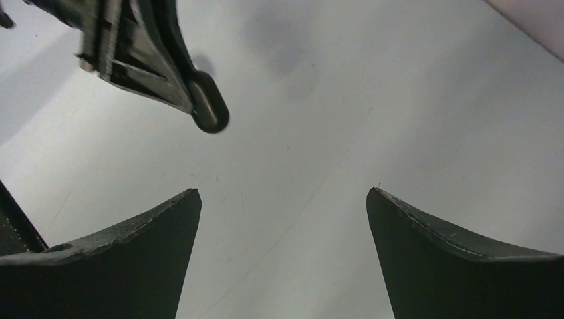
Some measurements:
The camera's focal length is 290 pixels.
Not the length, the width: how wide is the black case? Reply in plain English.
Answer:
The estimated width of the black case is 3.0 cm.
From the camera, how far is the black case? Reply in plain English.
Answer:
The black case appears at a camera distance of 28.4 cm.
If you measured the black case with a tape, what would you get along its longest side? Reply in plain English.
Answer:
Measured end to end, the black case is approximately 5.9 cm.
